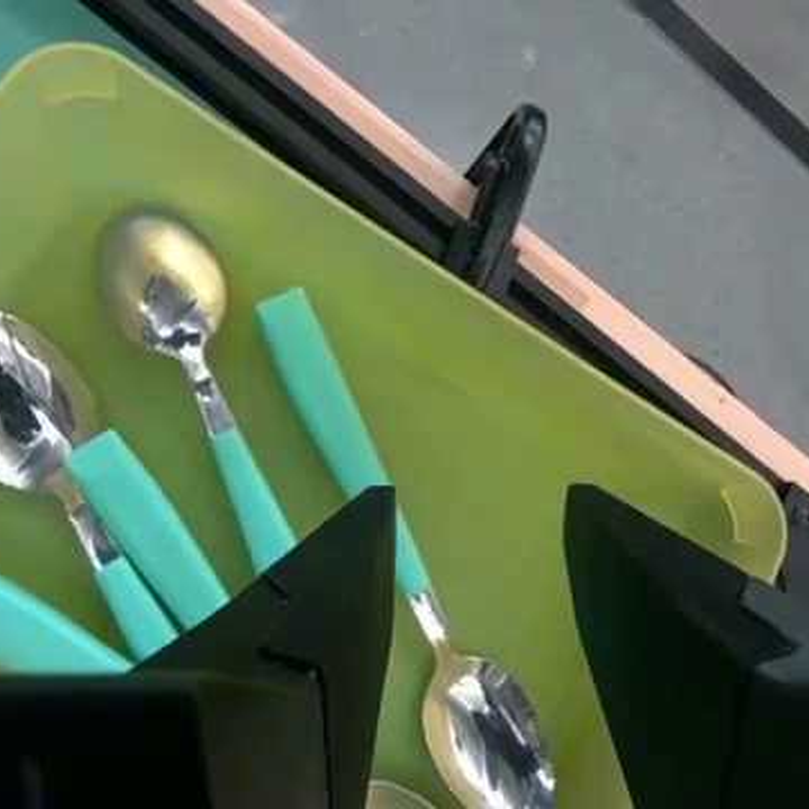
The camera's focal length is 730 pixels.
fingertips to the silver spoon at <19, 405>, forward component along the gripper's axis only, in cm?
About 9.7 cm
Left of the end effector or right of it, where's the silver spoon at <19, 405>?
Left
What's the depth to the teal handle at <293, 335>, in cm?
About 23.6 cm
Compute the lateral displacement of the teal handle at <293, 335> from the center of the fingertips. (in cm)
Left 5.4 cm
